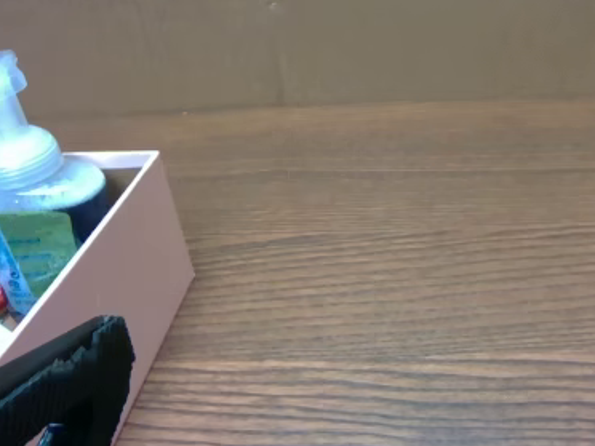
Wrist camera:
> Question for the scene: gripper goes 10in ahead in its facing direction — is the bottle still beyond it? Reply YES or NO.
NO
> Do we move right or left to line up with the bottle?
left
